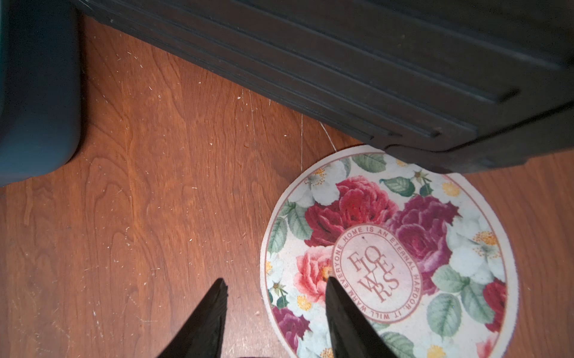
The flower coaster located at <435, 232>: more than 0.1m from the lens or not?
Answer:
Yes.
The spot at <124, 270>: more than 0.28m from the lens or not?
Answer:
No.
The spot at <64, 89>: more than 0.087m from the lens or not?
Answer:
Yes.
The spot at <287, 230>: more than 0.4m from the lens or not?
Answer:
No.
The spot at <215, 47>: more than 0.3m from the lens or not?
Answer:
No.
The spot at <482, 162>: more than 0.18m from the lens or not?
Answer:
No.
